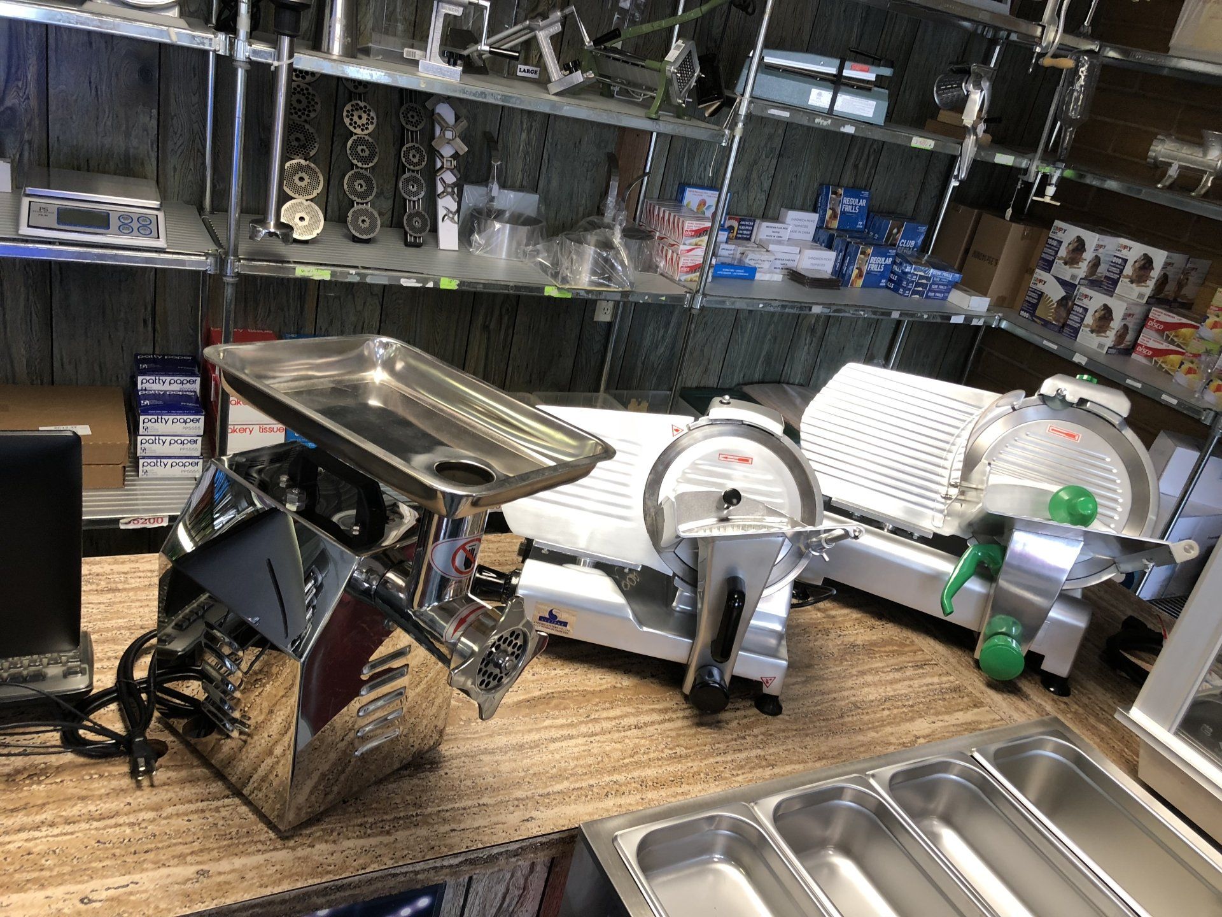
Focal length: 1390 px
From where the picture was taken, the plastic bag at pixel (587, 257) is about 2.65 m away.
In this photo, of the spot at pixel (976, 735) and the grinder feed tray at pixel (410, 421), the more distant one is the spot at pixel (976, 735).
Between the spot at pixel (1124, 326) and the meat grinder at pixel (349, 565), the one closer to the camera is the meat grinder at pixel (349, 565).
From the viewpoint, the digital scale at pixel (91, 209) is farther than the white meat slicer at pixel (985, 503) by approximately 0.35 m.
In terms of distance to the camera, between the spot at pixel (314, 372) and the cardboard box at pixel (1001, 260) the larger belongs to the cardboard box at pixel (1001, 260).
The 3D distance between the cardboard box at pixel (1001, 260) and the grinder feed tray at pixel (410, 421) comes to 2.07 m.
